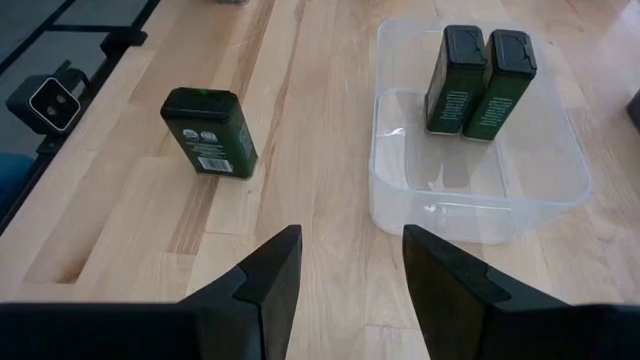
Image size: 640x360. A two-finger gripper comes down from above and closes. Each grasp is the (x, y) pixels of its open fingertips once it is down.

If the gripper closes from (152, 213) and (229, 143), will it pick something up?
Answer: No

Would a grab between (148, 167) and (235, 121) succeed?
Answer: No

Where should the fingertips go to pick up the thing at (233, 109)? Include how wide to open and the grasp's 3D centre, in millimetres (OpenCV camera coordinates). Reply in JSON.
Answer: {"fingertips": [[166, 151], [248, 107]], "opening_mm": 78, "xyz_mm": [-96, -45, 275]}

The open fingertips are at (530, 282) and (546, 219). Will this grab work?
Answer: No

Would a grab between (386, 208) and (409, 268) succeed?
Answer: No

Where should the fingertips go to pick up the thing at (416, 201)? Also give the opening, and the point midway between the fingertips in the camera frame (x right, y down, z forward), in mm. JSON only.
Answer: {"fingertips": [[447, 247], [461, 189]], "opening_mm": 49, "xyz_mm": [94, 25, 227]}

